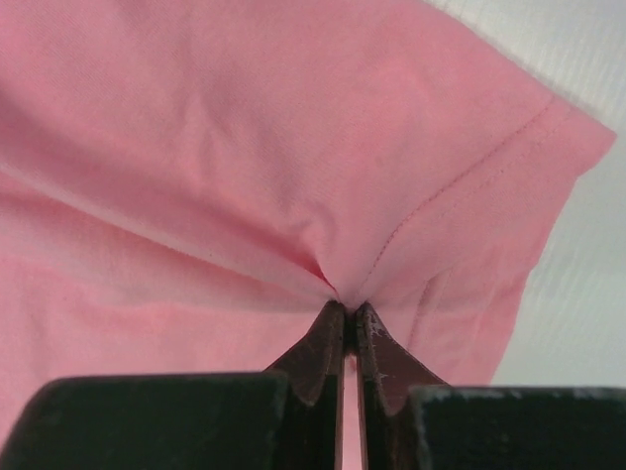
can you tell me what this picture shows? a black gripper is pinching a piece of pink fabric that's lying on a whitish surface.
The pink shirt near (227, 145) — depth? Tell me briefly. Around 12.9 cm.
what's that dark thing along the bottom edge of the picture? the black gripper's fingers
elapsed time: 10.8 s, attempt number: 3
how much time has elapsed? 10.8 s have elapsed.
Say how much deeper the spot at pixel (35, 317) sits than the point near (465, 184). Answer in a sentence. I'd say 3.0 cm.
The point near (465, 184) from the pink shirt near (227, 145), distance? Tell me briefly. Roughly 7.3 cm.
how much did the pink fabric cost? i can't tell the price from the photo.
